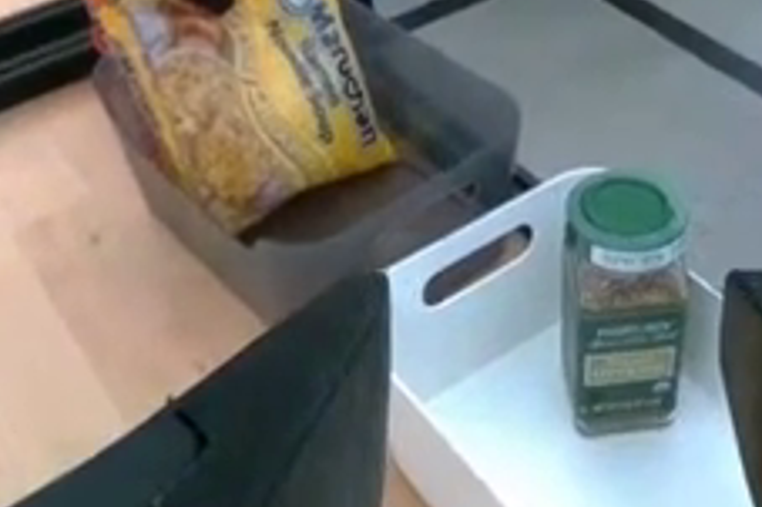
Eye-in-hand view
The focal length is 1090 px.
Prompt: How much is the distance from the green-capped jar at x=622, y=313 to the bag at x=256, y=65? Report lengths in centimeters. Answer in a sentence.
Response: Between the green-capped jar at x=622, y=313 and the bag at x=256, y=65, the distance is 22.6 centimeters.

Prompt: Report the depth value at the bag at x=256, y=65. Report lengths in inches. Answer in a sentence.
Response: Looking through the camera, the bag at x=256, y=65 is about 20.9 inches away.

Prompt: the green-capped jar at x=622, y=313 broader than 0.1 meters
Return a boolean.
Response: false

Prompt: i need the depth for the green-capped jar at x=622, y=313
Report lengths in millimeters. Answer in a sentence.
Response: From the lens, the green-capped jar at x=622, y=313 is about 403 millimeters away.

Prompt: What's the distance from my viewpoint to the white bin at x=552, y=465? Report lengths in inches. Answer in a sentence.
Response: From the viewpoint of this photo, the white bin at x=552, y=465 is 17.2 inches away.

